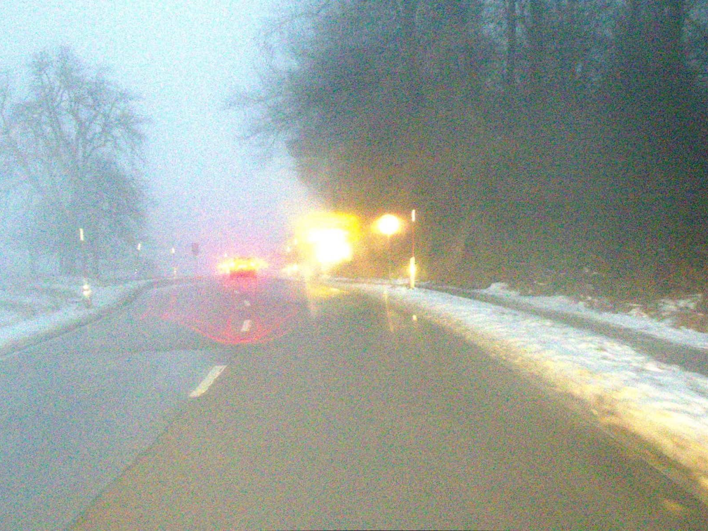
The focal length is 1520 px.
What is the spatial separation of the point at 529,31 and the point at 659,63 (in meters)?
4.80

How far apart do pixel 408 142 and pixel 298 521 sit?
50680 mm

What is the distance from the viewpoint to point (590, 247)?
44.0 meters

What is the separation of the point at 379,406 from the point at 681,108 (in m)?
28.9

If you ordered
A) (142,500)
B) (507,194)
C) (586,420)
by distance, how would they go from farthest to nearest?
1. (507,194)
2. (586,420)
3. (142,500)

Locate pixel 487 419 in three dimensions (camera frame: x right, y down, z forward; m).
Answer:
(1.18, 1.35, 13.33)

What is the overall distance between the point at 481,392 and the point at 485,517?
301 inches

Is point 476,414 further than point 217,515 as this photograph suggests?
Yes

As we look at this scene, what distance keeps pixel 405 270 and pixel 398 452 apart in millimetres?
36924

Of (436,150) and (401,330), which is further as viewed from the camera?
(436,150)

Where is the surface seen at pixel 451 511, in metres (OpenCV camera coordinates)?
(0.56, 1.42, 8.79)

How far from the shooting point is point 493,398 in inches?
595

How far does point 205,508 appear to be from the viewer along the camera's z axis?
29.9 ft

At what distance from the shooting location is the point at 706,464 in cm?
1001

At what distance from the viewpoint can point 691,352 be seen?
21.2m

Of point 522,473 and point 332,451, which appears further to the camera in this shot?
point 332,451

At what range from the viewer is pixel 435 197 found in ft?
157

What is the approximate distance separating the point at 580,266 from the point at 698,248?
3.42 metres

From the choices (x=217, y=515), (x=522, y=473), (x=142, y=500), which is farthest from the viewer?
(x=522, y=473)

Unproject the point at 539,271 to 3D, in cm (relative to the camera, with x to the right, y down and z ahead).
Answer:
(531, 19, 4340)

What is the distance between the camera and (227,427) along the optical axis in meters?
13.2

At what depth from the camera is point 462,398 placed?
15.0 m

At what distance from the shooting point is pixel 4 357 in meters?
23.0
